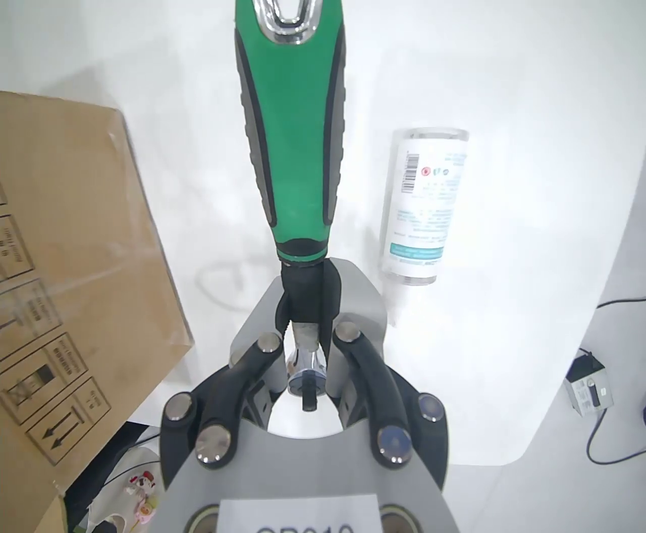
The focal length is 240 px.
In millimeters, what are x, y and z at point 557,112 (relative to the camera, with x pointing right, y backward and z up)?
(157, -136, 102)

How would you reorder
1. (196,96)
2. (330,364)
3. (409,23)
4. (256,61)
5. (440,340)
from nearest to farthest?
1. (256,61)
2. (330,364)
3. (409,23)
4. (196,96)
5. (440,340)

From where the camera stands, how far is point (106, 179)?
0.180m

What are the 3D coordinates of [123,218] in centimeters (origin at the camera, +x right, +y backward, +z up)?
(-15.4, -19.7, 4.3)

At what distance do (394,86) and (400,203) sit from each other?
7.7 centimetres

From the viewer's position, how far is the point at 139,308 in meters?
0.217

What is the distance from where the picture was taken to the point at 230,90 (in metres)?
0.167

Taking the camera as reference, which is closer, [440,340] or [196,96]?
[196,96]

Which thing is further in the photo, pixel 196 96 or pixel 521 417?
pixel 521 417

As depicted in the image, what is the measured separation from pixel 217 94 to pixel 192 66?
2.6 cm

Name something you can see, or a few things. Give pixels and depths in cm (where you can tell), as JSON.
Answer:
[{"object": "white label", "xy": [424, 207], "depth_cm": 14.5}, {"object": "box", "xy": [76, 252], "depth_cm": 16.4}, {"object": "cable", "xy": [596, 425]}]

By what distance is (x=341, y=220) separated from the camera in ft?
0.631

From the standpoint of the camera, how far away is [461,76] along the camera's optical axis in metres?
0.139

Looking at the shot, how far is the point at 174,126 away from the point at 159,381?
0.760 ft

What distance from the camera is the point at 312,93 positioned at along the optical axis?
63mm

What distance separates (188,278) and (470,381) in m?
0.295

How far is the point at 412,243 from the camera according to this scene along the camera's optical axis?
0.511ft

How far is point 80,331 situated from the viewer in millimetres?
168
